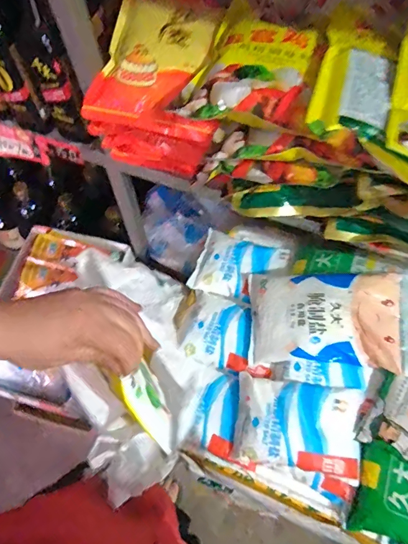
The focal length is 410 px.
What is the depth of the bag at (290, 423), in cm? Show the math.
Edges: (234, 428), (360, 449)
True span ≈ 17.3 cm
Span in the image = √((360 - 234)² + (449 - 428)²) = 128 px
Depth = focal length · true span / span in the image = 410 · 17.3 / 128 = 55.4 cm
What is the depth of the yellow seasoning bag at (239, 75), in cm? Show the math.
Edges: (181, 91), (306, 112)
True span ≈ 14.1 cm
Span in the image = √((306 - 181)² + (112 - 91)²) = 127 px
Depth = focal length · true span / span in the image = 410 · 14.1 / 127 = 45.5 cm
